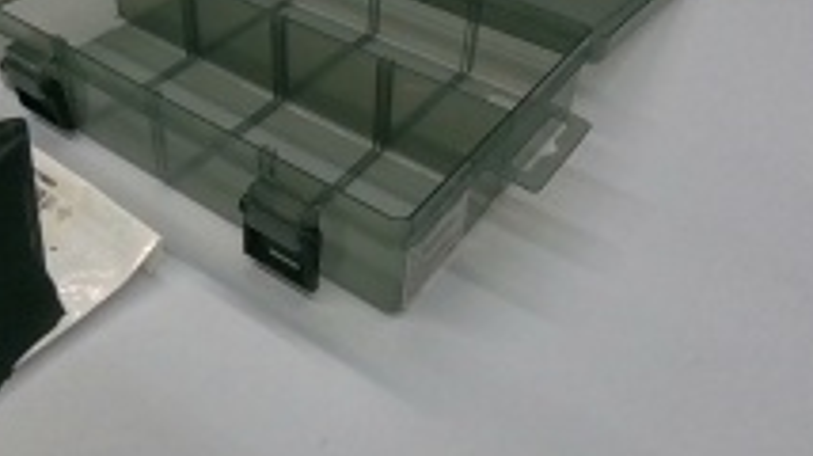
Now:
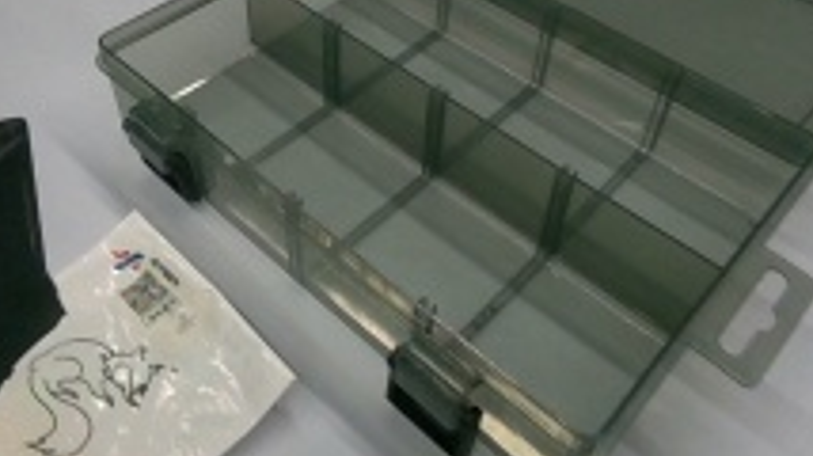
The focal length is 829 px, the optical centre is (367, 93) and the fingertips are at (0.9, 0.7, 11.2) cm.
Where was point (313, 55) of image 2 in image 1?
[175, 20]
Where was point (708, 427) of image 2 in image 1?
[518, 254]
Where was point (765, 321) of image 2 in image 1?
[547, 148]
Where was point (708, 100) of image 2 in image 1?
[504, 14]
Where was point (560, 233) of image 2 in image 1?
[389, 129]
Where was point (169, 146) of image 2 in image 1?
[43, 72]
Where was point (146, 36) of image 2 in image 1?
out of view
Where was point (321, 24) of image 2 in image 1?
out of view
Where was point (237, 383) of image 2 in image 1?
[111, 251]
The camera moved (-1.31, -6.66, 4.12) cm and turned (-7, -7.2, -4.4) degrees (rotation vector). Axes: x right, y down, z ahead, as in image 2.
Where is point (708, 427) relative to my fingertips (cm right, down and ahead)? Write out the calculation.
In image 1: (518, 254)
Lens distortion: small
Without the rotation = (518, 254) rotated by (7, 7.2, 4.4) degrees = (616, 169)
Parallax in y = 169 - 427 = -258 px
Pixels from centre = 169 - 93 = 76 px
Depth = (focal length · move down - pixels from centre · move ahead) / parallax = (829 · (-6.66) - 76 · 4.12) / (-258) = (-5521.14 - 313.12) / (-258) = -5834.26 / (-258) = 22.6 cm
Right of the camera = (x - centre x) · depth / focal length = (708 - 367) · 22.6 / 829 = 9.3 cm
Down from the camera = (y - centre y) · depth / focal length = (427 - 93) · 22.6 / 829 = 9.1 cm
From the fingertips = (right, down, depth) - fingertips = (9.3, 9.1, 22.6) - (0.9, 0.7, 11.2) = (8.4, 8.4, 11.4) cm
Is that point where the fingertips would close? no
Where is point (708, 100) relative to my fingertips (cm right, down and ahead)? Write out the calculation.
In image 1: (504, 14)
Lens distortion: small
Without the rotation = (504, 14) rotated by (7, 7.2, 4.4) degrees = (628, -78)
Parallax in y = -78 - 100 = -178 px
Pixels from centre = -78 - 93 = -171 px
Depth = (focal length · move down - pixels from centre · move ahead) / parallax = (829 · (-6.66) - (-171) · 4.12) / (-178) = (-5521.14 - (-704.52)) / (-178) = -4816.62 / (-178) = 27.1 cm
Right of the camera = (x - centre x) · depth / focal length = (708 - 367) · 27.1 / 829 = 11.1 cm
Down from the camera = (y - centre y) · depth / focal length = (100 - 93) · 27.1 / 829 = 0.2 cm
From the fingertips = (right, down, depth) - fingertips = (11.1, 0.2, 27.1) - (0.9, 0.7, 11.2) = (10.2, -0.5, 15.9) cm
Is that point where the fingertips would close? no
